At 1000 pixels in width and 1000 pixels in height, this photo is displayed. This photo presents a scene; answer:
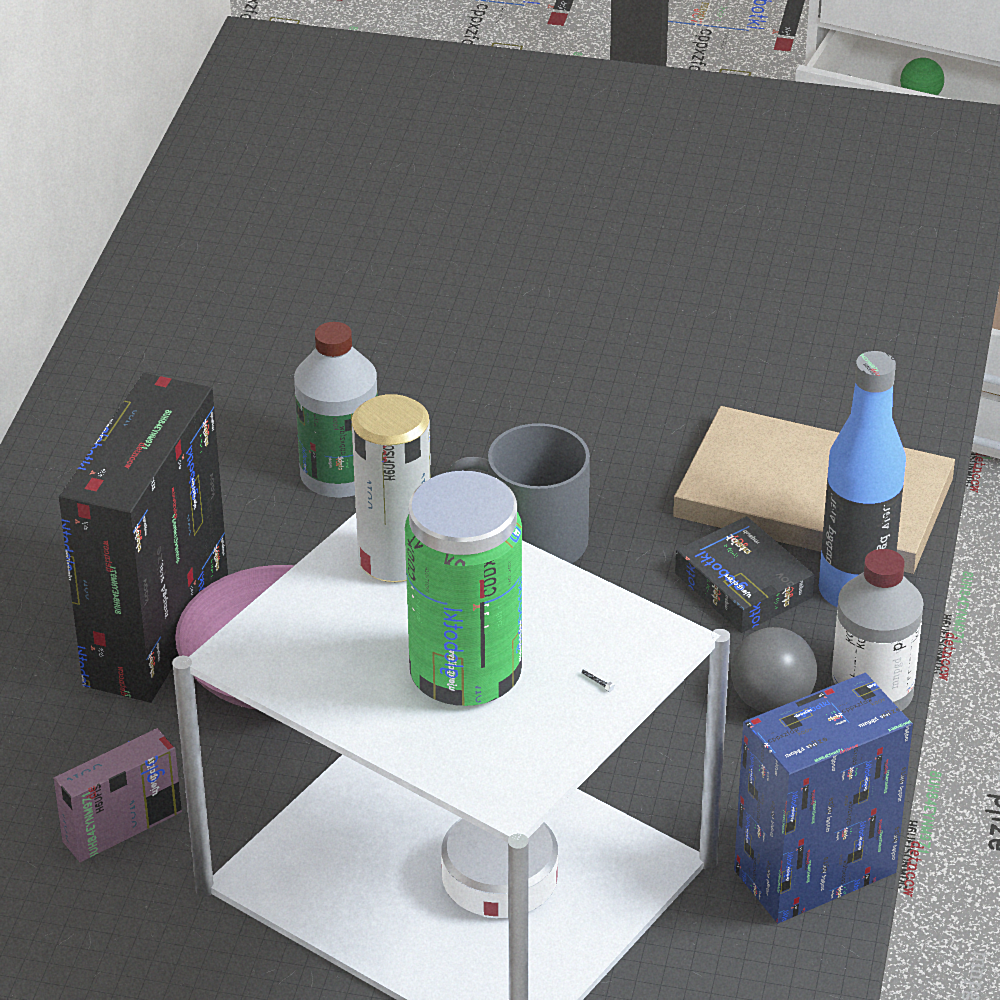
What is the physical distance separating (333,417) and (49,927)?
0.521 m

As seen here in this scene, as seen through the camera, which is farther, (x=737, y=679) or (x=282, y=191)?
(x=282, y=191)

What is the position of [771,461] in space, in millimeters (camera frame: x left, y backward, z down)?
(-228, -2651, -32)

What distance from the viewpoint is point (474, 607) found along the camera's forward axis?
207.0cm

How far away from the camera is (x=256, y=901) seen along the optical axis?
2303mm

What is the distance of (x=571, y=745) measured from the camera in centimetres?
210.8

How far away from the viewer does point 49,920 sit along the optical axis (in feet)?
7.545

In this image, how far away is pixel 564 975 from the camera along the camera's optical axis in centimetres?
224.8

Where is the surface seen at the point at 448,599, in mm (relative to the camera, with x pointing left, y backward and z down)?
(34, -2067, 65)

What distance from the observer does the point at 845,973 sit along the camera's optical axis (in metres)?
2.257

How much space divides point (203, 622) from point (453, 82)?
832mm

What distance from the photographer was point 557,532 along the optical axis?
2558mm

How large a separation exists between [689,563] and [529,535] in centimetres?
13.1

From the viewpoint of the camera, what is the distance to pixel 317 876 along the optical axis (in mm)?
2321

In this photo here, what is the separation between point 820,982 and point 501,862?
0.244 m

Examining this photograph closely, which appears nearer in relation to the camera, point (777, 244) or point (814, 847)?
point (814, 847)
